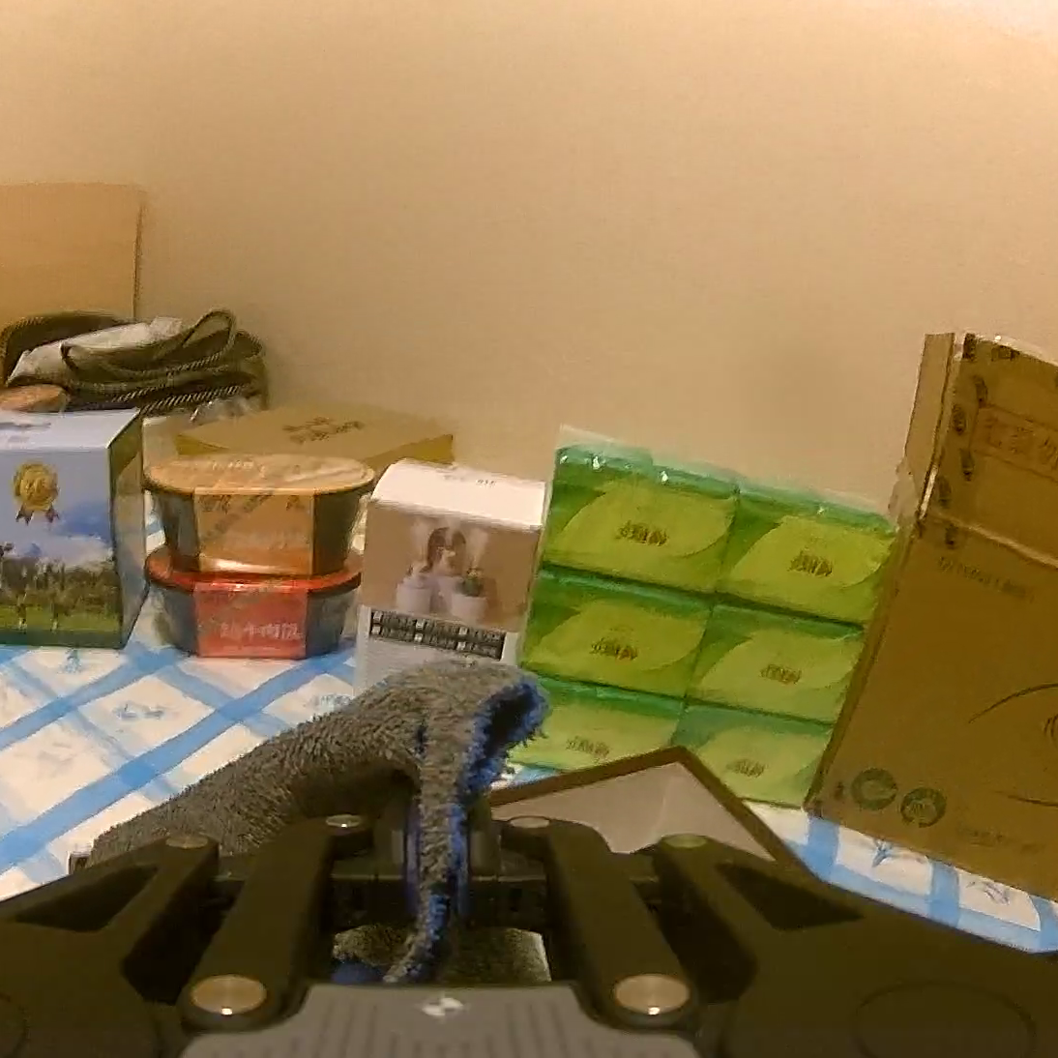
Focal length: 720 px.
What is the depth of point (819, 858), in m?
0.478
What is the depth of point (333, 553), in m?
0.626
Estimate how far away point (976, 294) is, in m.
0.707
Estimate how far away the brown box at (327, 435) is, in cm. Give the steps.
Real size ≈ 40.4 cm
Opposite edges: (212, 423), (452, 448)
Size in pixels = √((452 - 212)² + (448 - 423)²) = 241 px
Depth = focal length × real size / size in pixels = 720 × 40.4 / 241 = 120.7 cm
